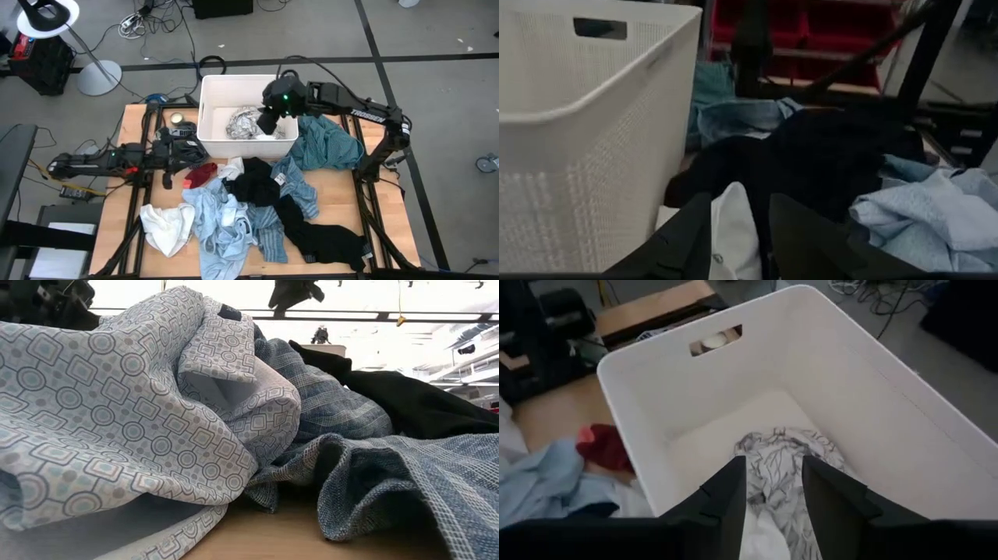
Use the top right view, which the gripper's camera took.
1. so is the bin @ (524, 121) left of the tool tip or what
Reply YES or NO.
YES
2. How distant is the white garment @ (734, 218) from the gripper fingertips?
0.18 metres
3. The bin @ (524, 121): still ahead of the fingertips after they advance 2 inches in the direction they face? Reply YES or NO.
NO
